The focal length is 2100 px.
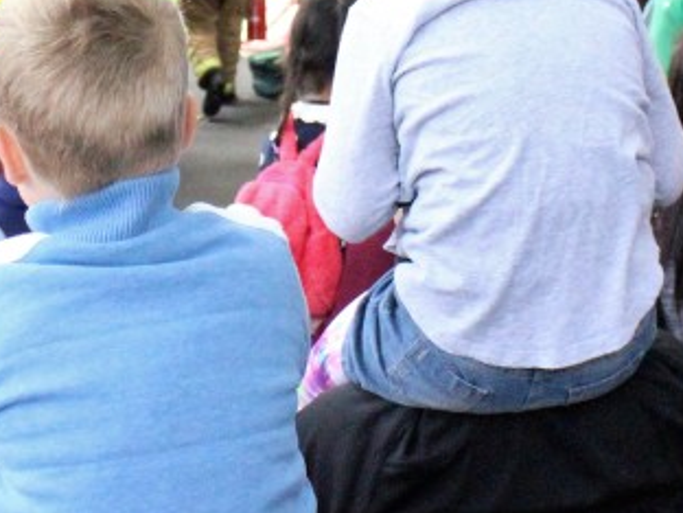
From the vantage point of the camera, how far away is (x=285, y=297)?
245 centimetres

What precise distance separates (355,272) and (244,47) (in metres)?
10.2

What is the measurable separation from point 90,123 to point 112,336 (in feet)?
0.79

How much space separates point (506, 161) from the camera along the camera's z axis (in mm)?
2888

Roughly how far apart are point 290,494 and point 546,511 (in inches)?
27.9

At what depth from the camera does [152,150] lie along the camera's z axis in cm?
239

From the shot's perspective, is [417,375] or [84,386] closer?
[84,386]

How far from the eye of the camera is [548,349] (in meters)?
2.93

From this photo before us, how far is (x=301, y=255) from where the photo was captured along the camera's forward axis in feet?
14.1

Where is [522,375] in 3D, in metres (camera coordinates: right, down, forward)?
(0.25, 0.17, 2.95)

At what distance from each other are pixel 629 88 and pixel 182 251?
881 millimetres

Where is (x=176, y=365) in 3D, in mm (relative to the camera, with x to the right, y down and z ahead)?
(-183, 120, 2337)

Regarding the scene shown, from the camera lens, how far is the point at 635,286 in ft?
9.86

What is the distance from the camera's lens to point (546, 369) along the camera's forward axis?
9.67 ft

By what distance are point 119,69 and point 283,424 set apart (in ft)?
1.48

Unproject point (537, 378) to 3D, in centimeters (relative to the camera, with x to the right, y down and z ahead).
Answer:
(28, 17, 297)

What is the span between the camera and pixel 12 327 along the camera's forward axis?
7.58 ft

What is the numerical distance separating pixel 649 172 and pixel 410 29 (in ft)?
1.39

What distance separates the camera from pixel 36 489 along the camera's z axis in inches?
91.2
